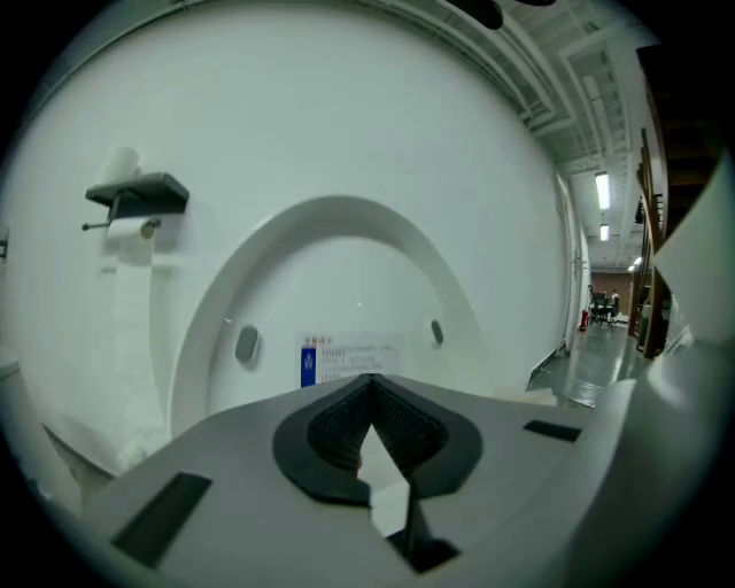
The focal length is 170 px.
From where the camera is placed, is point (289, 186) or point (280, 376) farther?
point (289, 186)

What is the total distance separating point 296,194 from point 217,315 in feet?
0.982

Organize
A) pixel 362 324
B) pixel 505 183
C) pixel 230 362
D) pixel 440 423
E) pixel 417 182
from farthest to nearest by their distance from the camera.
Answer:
1. pixel 505 183
2. pixel 417 182
3. pixel 362 324
4. pixel 230 362
5. pixel 440 423

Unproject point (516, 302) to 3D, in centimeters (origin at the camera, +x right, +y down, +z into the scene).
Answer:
(63.7, 3.9, 61.6)

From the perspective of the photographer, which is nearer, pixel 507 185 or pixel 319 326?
pixel 319 326

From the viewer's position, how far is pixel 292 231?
20.0cm

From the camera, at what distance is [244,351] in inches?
5.95

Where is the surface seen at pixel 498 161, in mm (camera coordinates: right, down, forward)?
(658, -671, 623)

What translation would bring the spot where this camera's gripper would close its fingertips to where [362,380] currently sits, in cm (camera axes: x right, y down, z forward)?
(-1.2, -0.1, -1.3)

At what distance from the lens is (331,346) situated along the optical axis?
8.18 inches

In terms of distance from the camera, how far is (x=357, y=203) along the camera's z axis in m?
0.217

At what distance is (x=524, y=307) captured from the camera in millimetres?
655

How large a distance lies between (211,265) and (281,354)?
0.264 m

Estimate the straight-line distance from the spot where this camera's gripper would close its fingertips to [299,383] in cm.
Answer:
12.7

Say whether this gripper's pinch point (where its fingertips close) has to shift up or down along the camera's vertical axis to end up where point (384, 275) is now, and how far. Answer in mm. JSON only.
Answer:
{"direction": "up", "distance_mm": 81}

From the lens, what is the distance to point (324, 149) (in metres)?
0.337

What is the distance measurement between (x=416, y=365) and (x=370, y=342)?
0.292 feet

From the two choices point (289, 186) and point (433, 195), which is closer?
point (289, 186)

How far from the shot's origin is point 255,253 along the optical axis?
0.167 metres

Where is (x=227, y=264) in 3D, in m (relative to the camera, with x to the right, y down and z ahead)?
(-0.129, -0.027, 0.132)

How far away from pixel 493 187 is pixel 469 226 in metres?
0.322

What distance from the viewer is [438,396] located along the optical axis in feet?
0.241

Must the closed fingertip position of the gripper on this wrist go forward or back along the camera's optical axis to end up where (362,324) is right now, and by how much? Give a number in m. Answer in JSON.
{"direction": "forward", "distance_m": 0.120}

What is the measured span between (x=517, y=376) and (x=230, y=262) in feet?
3.294

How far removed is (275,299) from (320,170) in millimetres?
327

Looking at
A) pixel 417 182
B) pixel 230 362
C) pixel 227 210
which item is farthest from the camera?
pixel 417 182

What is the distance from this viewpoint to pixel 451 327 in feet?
0.962
